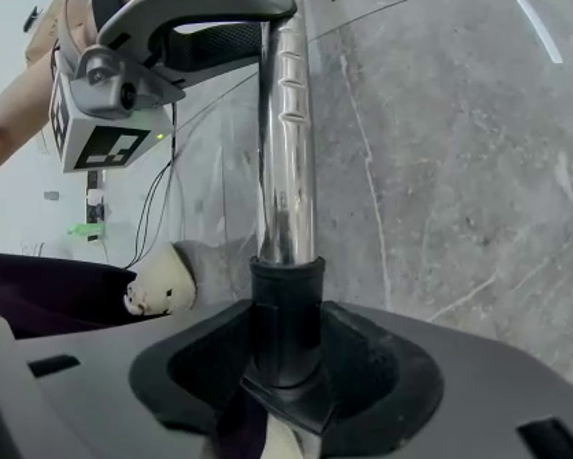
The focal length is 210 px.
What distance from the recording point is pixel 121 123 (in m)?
0.11

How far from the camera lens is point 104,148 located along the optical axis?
125 millimetres

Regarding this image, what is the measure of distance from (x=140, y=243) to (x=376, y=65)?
1.975 feet

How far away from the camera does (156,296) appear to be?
27.6 cm

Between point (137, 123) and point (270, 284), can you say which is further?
point (137, 123)

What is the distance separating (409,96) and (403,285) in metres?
0.13

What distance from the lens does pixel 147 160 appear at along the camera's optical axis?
43.1 centimetres

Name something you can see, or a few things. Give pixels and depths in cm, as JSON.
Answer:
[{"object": "tube", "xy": [285, 92], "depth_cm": 9.3}]

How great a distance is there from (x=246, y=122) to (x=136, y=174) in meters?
0.47

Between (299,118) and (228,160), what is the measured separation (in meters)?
0.16

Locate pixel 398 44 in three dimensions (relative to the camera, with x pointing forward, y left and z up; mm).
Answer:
(107, -86, 136)

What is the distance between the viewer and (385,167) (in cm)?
13.1

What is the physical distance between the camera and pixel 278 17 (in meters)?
0.09

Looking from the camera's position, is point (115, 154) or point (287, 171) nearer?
point (287, 171)

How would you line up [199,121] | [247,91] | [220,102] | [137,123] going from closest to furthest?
1. [137,123]
2. [247,91]
3. [220,102]
4. [199,121]

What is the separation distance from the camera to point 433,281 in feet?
0.40

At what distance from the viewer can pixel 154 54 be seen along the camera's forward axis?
0.305 ft

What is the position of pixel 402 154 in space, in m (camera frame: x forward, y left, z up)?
(0.123, -0.079, 0.049)
